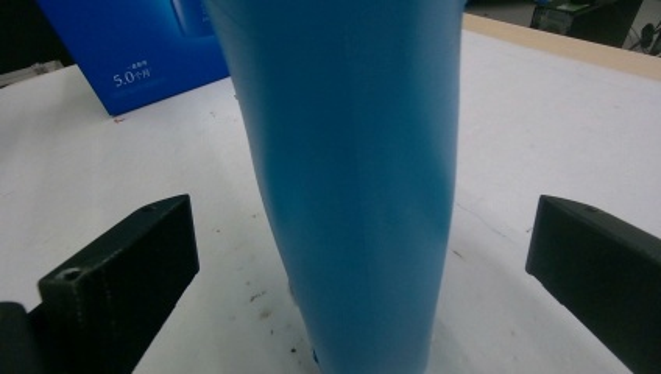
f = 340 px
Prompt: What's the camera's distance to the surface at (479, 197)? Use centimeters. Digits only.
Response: 19.0

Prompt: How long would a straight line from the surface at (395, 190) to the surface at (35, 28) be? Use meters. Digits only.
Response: 1.990

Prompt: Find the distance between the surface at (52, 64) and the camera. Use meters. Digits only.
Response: 1.520

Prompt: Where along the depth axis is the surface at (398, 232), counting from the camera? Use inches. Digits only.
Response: 2.6

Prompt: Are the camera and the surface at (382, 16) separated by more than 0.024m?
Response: yes

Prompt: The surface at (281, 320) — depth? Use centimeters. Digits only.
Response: 15.1

